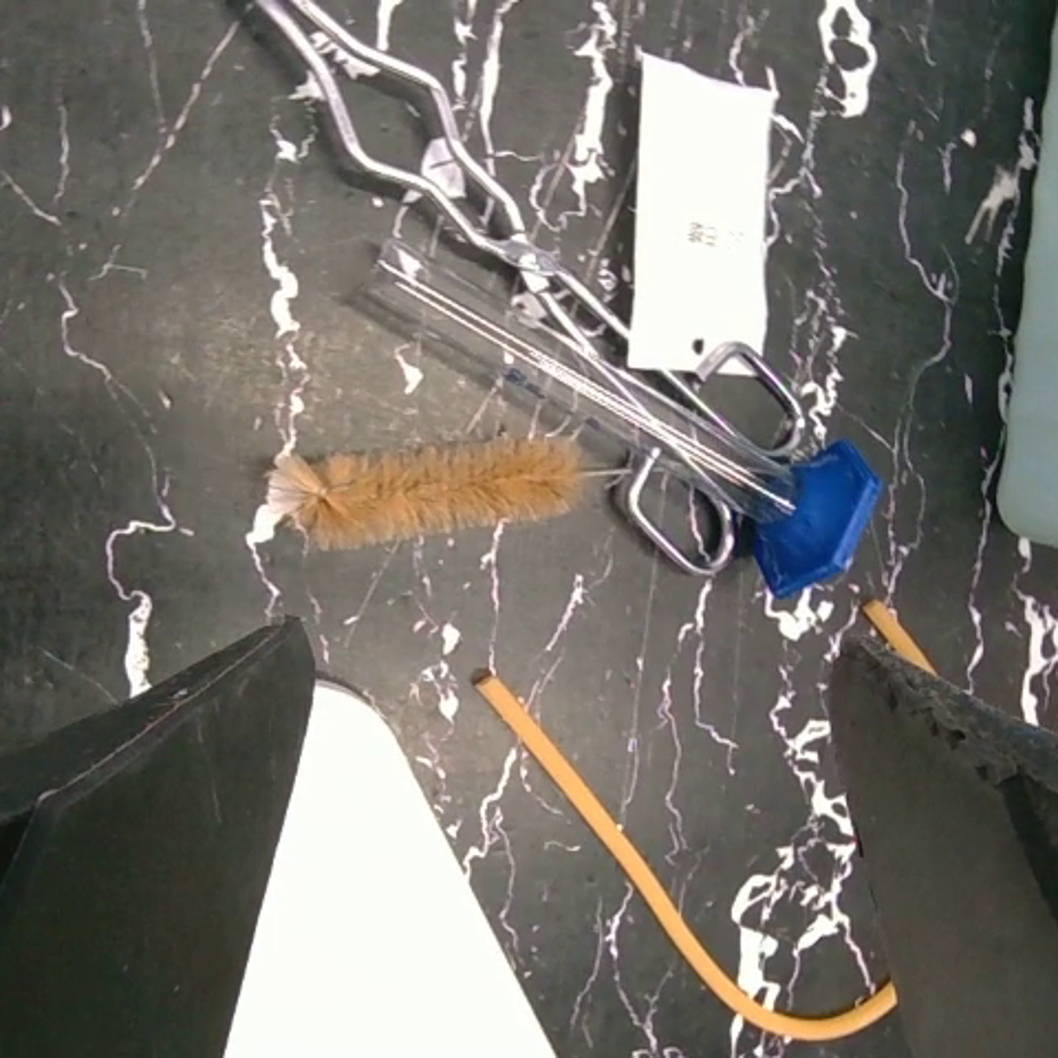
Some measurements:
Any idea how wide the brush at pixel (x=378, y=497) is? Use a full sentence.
Edge to edge, the brush at pixel (x=378, y=497) spans 25 millimeters.
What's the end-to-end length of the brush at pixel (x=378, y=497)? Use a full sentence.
Lengthwise, the brush at pixel (x=378, y=497) comes in at around 93 millimeters.
